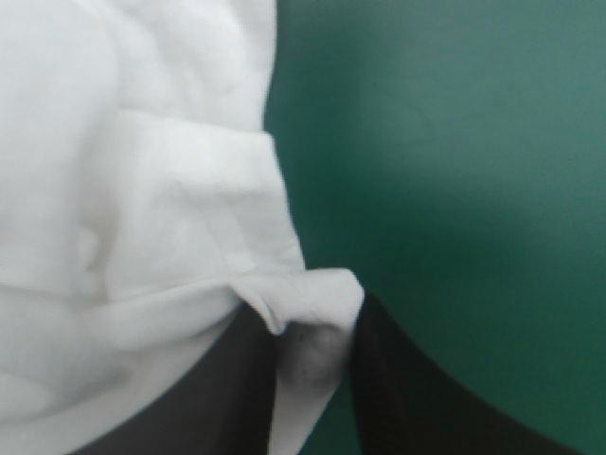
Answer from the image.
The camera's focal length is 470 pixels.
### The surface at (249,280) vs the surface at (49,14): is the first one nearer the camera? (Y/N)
N

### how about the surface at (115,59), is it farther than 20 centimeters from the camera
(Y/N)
N

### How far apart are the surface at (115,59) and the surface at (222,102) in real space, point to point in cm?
2.3 centimeters

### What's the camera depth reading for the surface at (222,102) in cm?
10.2 centimeters

